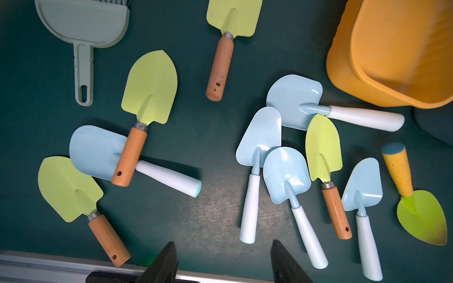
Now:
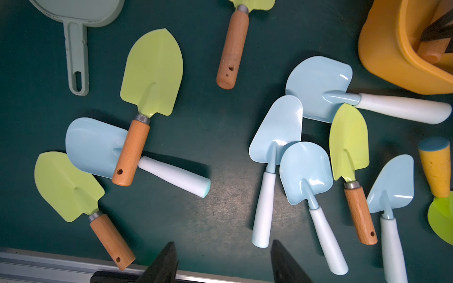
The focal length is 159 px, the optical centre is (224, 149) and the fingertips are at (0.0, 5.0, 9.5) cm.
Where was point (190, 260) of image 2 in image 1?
[183, 259]
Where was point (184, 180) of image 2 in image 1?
[178, 182]
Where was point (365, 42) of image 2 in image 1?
[331, 63]
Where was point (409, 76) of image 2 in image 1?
[365, 92]
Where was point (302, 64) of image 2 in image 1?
[279, 81]
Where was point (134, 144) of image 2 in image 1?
[132, 149]
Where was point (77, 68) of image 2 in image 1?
[83, 82]
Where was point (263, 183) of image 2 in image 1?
[249, 184]
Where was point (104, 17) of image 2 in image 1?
[110, 40]
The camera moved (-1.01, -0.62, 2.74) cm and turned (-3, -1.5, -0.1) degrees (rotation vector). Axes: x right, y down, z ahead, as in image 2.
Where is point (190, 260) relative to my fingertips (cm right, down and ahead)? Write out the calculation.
In image 1: (183, 259)
Lens distortion: small
Without the rotation = (183, 259) rotated by (3, 1.5, 0.1) degrees = (189, 246)
Disparity in y = 246 - 260 = -14 px
Pixels from centre = 246 - 149 = 97 px
Depth = (focal length * move down - pixels from centre * move ahead) / disparity = (159 * (-0.62) - 97 * 2.74) / (-14) = (-98.58 - 265.78) / (-14) = -364.36 / (-14) = 26.0 cm
Right of the camera ≈ -5.4 cm
Down from the camera ≈ 17.0 cm
From the fingertips = (right, down, depth) - fingertips = (-5.4, 17.0, 26.0) - (0.0, 5.0, 9.5) = (-5.4, 12.0, 16.5) cm
Is that point where the fingertips would close? no
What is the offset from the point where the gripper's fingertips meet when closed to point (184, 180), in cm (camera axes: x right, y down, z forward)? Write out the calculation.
In image 1: (178, 182)
Lens distortion: small
Without the rotation = (178, 182) rotated by (3, 1.5, 0.1) degrees = (183, 173)
Disparity in y = 173 - 180 = -7 px, too small to triangulate
Depth by eye ≈ 21.3 cm
Right of the camera ≈ -5.3 cm
Down from the camera ≈ 3.9 cm
From the fingertips = (right, down, depth) - fingertips = (-5.3, 3.9, 21.3) - (0.0, 5.0, 9.5) = (-5.3, -1.1, 11.8) cm
Is that point where the fingertips would close? no
